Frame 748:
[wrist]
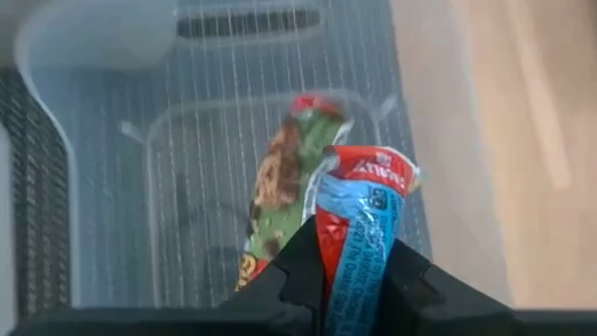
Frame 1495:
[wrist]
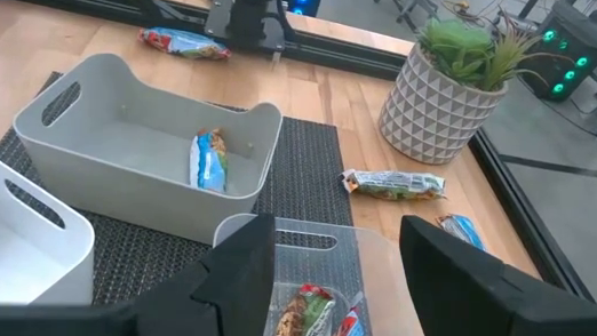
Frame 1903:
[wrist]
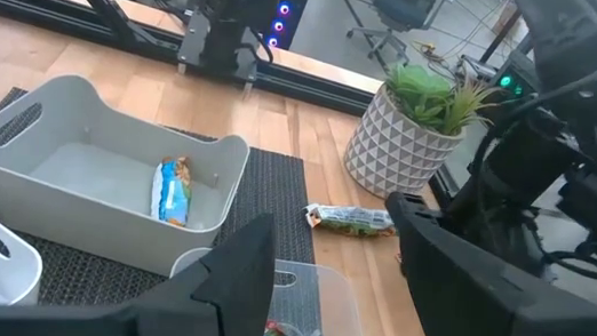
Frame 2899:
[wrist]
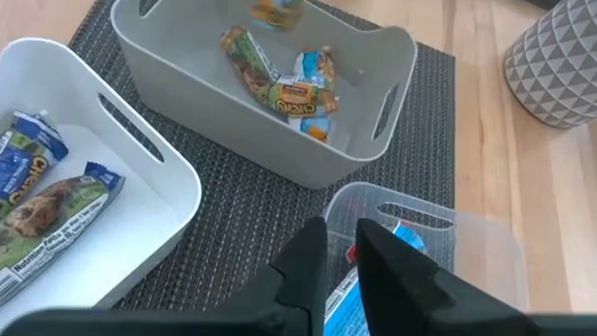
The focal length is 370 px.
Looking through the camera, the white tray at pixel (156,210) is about 26.0 centimetres away.
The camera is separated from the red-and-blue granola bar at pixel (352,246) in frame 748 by 7.6 centimetres.
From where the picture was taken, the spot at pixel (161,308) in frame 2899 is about 24.1 centimetres away.
